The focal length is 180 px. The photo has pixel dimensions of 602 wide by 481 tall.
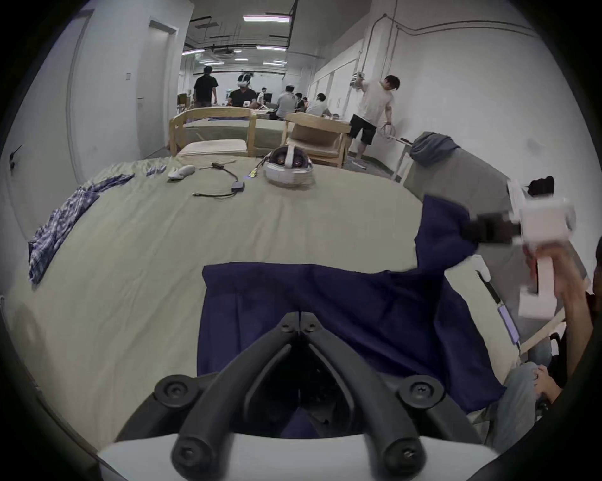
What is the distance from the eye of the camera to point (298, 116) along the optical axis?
44.39 inches

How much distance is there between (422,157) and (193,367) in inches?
44.87

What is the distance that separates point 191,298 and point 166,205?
0.338 m

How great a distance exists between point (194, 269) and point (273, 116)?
15.958 ft

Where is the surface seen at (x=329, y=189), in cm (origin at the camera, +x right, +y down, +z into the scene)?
(11.0, -19.5, 67.1)

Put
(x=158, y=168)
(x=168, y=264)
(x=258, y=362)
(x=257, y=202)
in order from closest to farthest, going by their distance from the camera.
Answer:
1. (x=258, y=362)
2. (x=168, y=264)
3. (x=257, y=202)
4. (x=158, y=168)

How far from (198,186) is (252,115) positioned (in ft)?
2.402

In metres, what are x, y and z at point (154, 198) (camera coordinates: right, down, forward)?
(-0.471, -0.137, 0.444)

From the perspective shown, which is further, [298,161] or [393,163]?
[393,163]

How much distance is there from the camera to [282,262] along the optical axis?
0.358 meters

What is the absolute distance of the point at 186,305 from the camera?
0.246m

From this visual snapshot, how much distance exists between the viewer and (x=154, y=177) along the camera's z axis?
552 mm

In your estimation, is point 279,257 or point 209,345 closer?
point 209,345

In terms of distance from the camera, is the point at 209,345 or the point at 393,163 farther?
the point at 393,163

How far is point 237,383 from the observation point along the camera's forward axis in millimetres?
51

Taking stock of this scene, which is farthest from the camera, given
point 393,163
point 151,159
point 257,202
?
point 393,163

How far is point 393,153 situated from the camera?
289.1cm

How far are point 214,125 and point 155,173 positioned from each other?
129.6 cm

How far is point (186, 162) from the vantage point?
70.4cm

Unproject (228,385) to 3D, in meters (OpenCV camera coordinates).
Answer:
(-0.027, 0.054, 0.049)

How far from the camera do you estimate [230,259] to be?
338 millimetres

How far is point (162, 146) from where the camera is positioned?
2331 millimetres

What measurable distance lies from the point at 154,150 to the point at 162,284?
130.23 inches
